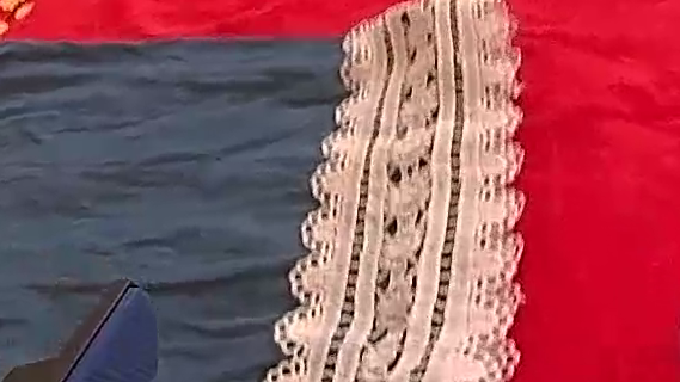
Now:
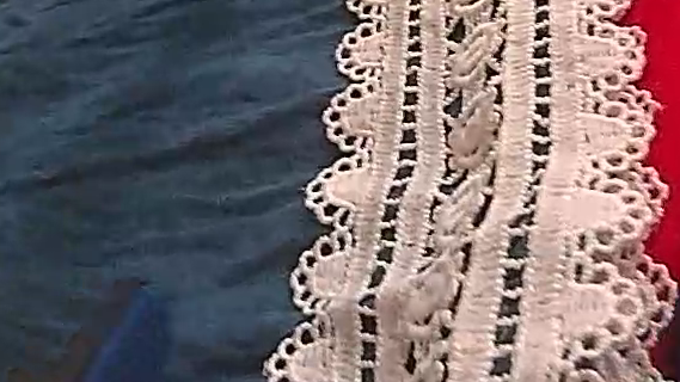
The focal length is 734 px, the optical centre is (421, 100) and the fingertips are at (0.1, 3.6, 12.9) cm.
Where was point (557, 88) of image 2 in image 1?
[453, 283]
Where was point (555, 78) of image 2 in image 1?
[453, 276]
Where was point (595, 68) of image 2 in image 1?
[481, 272]
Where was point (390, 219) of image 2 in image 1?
[332, 357]
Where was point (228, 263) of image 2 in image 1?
[214, 370]
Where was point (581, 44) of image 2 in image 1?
[475, 253]
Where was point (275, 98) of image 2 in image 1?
[254, 255]
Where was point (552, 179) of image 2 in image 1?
[441, 346]
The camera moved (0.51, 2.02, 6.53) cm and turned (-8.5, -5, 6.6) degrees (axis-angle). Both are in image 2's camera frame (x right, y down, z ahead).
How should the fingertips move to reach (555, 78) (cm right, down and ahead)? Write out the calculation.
In image 1: (453, 276)
Lens distortion: small
Without the rotation = (453, 276) rotated by (8.5, 5, -6.6) degrees = (530, 157)
Shift in y = 157 - 78 = 79 px
Pixels from centre = 157 - 100 = 57 px
Depth = (focal length * move down - pixels from centre * move ahead) / shift = (734 * 2.02 - 57 * 6.53) / 79 = (1482.68 - 372.21) / 79 = 1110.47 / 79 = 14.1 cm
Right of the camera = (x - centre x) * depth / focal length = (555 - 421) * 14.1 / 734 = 2.6 cm
Down from the camera = (y - centre y) * depth / focal length = (78 - 100) * 14.1 / 734 = -0.4 cm
Offset = (right, down, depth) - fingertips = (2.6, -0.4, 14.1) - (0.1, 3.6, 12.9) = (2.5, -4.0, 1.2) cm
Is that point where the fingertips would close? no
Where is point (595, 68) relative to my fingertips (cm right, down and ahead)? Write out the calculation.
In image 1: (481, 272)
Lens distortion: small
Without the rotation = (481, 272) rotated by (8.5, 5, -6.6) degrees = (557, 150)
Shift in y = 150 - 68 = 82 px
Pixels from centre = 150 - 100 = 50 px
Depth = (focal length * move down - pixels from centre * move ahead) / shift = (734 * 2.02 - 50 * 6.53) / 82 = (1482.68 - 326.5) / 82 = 1156.18 / 82 = 14.1 cm
Right of the camera = (x - centre x) * depth / focal length = (595 - 421) * 14.1 / 734 = 3.3 cm
Down from the camera = (y - centre y) * depth / focal length = (68 - 100) * 14.1 / 734 = -0.6 cm
Offset = (right, down, depth) - fingertips = (3.3, -0.6, 14.1) - (0.1, 3.6, 12.9) = (3.2, -4.2, 1.2) cm
Is that point where the fingertips would close? no
